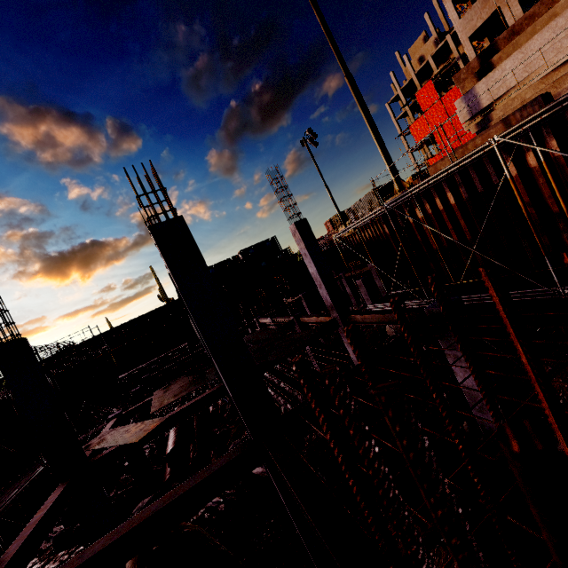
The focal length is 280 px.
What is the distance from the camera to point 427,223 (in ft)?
36.1

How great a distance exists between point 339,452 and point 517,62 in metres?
14.0

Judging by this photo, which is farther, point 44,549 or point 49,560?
point 44,549

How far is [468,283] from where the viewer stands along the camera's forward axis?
1048cm

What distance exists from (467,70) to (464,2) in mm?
28060

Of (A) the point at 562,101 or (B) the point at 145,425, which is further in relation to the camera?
(B) the point at 145,425

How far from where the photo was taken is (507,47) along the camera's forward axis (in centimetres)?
996

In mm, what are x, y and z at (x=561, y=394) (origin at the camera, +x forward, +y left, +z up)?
(7066, -6901, -2749)

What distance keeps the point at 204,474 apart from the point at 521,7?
37672 mm

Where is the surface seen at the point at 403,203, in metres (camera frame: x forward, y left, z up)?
(11.76, -4.94, 3.33)

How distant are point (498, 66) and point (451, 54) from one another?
196 feet

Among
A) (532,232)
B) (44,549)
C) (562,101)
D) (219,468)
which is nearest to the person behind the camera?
(219,468)

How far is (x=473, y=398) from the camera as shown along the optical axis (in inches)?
274

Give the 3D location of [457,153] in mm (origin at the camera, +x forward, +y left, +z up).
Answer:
(10453, -6386, 4786)

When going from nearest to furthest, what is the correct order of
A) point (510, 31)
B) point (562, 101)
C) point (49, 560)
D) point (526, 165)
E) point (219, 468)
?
point (219, 468)
point (562, 101)
point (526, 165)
point (510, 31)
point (49, 560)

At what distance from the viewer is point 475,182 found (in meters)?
9.06

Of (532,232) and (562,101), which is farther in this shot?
(532,232)

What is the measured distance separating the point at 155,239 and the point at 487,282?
16.2ft

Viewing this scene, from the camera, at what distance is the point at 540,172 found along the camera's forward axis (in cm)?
754

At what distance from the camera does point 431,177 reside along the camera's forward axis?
8445mm

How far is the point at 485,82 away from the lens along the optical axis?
10.4 metres

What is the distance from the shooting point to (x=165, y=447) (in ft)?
57.5

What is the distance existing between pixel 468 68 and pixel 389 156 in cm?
414
